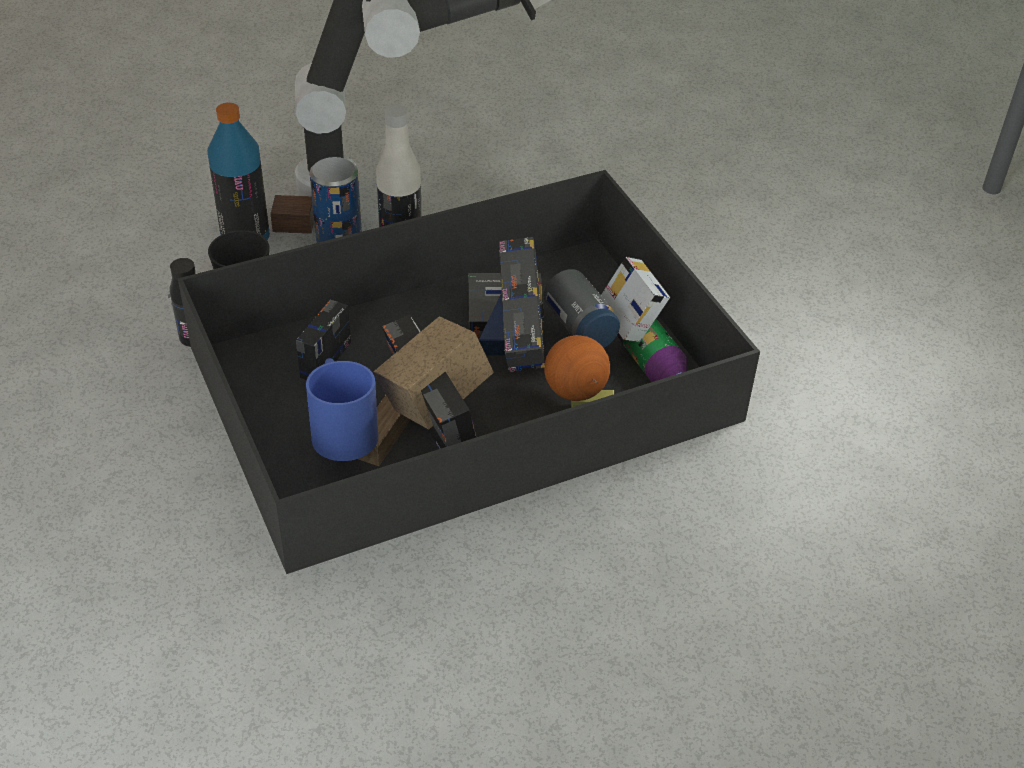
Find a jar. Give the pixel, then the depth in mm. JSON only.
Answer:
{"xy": [581, 307], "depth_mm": 1681}

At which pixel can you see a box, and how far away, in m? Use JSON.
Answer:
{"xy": [521, 305], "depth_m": 1.651}

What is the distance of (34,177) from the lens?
6.597 ft

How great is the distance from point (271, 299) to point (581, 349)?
1.395ft

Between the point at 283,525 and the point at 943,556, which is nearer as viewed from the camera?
the point at 283,525

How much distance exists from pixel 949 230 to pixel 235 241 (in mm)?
1031

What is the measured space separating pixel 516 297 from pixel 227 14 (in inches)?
40.35

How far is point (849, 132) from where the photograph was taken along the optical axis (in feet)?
7.069

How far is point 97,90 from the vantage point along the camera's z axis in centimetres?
218.3

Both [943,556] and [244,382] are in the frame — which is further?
[244,382]

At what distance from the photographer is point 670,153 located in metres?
2.099

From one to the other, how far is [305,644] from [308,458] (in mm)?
266

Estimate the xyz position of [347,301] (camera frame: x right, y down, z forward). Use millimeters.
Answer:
(-221, -111, 1809)

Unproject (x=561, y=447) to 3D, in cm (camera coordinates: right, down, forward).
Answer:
(5.7, 7.4, 156.1)

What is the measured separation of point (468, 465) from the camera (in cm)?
150.9

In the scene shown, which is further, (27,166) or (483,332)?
(27,166)

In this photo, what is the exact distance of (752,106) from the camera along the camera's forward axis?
220.1 cm

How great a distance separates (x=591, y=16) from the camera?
7.859 ft

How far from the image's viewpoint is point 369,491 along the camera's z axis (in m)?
1.465
